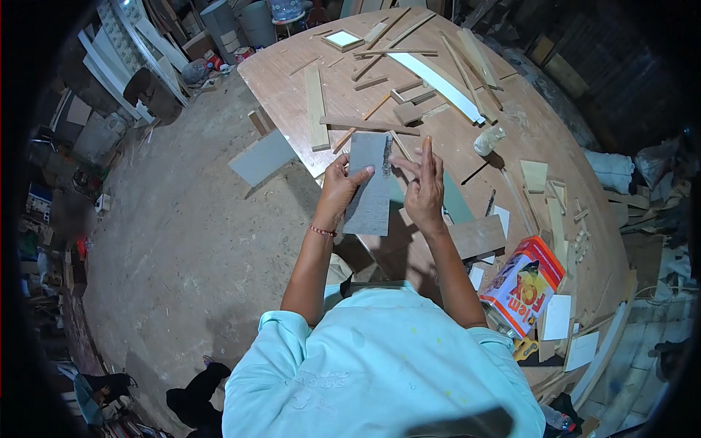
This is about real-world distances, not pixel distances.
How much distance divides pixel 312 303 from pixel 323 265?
6.6 cm

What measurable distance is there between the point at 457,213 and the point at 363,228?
0.372m

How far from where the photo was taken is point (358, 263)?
1.348 m

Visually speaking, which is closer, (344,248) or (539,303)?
(539,303)

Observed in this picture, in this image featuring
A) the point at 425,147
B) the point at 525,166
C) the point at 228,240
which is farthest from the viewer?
the point at 228,240

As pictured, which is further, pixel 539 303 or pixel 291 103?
pixel 291 103

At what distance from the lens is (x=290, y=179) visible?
4.674ft

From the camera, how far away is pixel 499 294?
46.7 centimetres

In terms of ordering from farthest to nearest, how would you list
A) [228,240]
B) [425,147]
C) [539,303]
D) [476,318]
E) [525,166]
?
[228,240] → [525,166] → [539,303] → [476,318] → [425,147]

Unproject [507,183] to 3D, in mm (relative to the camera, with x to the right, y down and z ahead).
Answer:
(488, -144, 632)

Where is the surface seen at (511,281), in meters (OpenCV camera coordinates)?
(0.373, 0.139, 0.464)

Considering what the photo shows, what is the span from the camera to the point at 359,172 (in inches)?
13.59

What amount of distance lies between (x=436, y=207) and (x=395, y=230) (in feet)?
0.887

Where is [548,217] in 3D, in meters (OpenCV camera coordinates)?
(0.688, -0.034, 0.621)

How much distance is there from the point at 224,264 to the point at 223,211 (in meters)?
0.372

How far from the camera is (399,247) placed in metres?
0.579

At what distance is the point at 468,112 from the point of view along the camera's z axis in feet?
2.189

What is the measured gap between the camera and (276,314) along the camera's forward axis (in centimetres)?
28.5

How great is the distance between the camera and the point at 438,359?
229 millimetres

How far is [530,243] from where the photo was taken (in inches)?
19.56

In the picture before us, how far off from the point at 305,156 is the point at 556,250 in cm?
91.3

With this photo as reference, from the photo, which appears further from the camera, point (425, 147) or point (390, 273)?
point (390, 273)

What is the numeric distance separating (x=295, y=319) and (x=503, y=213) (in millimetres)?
628
